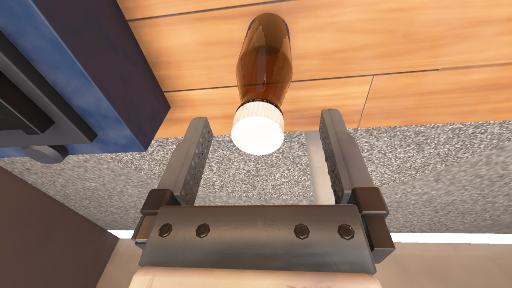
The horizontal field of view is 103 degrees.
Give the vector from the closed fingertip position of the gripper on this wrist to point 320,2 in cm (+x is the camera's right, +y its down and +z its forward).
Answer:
(6.7, -14.3, 9.7)

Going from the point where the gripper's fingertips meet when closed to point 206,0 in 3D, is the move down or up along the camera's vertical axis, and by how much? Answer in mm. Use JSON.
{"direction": "up", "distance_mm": 148}

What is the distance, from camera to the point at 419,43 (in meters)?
0.251

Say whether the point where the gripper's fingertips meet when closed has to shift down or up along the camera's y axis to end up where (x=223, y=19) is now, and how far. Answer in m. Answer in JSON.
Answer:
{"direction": "up", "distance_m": 0.135}

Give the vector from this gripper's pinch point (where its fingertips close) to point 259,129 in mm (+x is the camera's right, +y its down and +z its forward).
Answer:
(-3, 4, -5)

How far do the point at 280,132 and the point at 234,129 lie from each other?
2.8 centimetres

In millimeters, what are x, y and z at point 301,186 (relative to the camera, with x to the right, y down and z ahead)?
(425, 397, 1913)

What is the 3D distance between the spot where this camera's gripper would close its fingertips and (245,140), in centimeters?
1.6

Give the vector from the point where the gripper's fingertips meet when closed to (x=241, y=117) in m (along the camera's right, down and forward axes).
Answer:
(-0.013, -0.003, -0.007)

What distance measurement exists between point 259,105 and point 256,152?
3.3cm

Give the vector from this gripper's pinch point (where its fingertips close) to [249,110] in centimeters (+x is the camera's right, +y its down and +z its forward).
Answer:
(-0.9, -0.7, -0.6)

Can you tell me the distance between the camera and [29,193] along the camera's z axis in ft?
7.036

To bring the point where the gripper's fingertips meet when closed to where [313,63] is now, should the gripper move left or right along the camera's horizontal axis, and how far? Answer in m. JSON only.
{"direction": "right", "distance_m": 0.073}

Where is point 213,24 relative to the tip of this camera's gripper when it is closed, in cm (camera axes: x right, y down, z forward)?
(-5.6, -13.2, 11.9)

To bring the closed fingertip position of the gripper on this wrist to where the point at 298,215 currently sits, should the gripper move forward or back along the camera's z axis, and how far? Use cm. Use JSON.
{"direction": "back", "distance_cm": 6.3}

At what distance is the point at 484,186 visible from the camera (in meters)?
1.758

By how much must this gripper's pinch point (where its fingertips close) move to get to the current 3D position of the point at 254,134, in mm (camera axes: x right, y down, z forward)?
(-6, 7, -1)

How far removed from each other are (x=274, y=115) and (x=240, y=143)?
2.9 cm

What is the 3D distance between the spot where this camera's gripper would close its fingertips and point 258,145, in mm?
16

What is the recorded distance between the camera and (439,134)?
1366 mm
